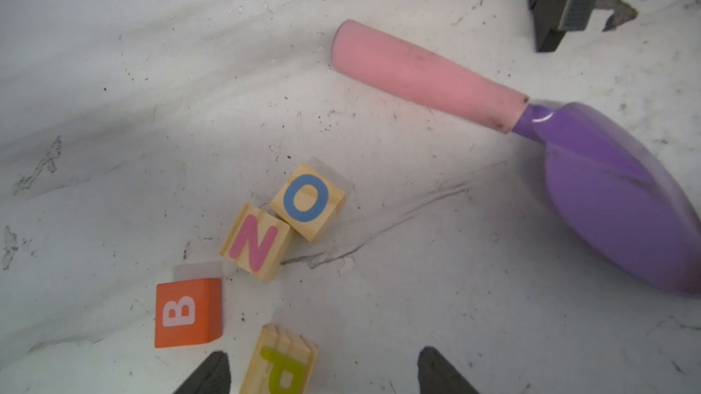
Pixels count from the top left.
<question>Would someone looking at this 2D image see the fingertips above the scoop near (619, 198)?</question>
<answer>no</answer>
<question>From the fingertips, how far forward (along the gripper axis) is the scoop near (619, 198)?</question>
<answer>37 mm</answer>
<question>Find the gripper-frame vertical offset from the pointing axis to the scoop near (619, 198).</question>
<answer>up: 46 mm</answer>
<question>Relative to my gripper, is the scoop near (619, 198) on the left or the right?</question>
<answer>right</answer>
